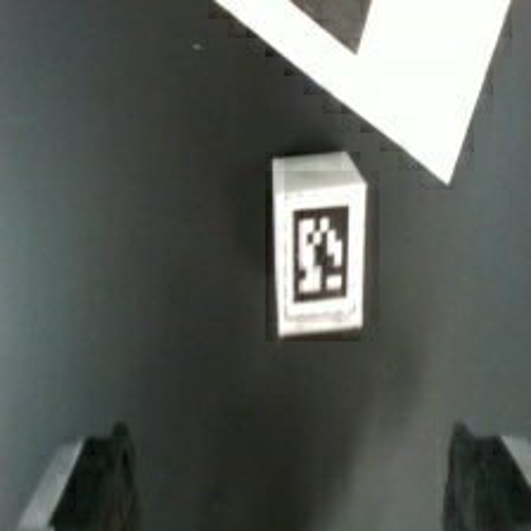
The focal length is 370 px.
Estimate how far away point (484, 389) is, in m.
0.182
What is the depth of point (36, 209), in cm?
15.5
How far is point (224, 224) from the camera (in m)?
0.160
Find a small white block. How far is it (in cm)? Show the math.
Pixel: (318, 200)
Opposite edges: (275, 245), (362, 242)
Size in pixels = sqrt((362 - 275)^2 + (245 - 242)^2) = 87 px
Actual size: about 3.1 cm
Distance from the camera = focal length * actual size / size in pixels = 370 * 3.1 / 87 = 13.2 cm
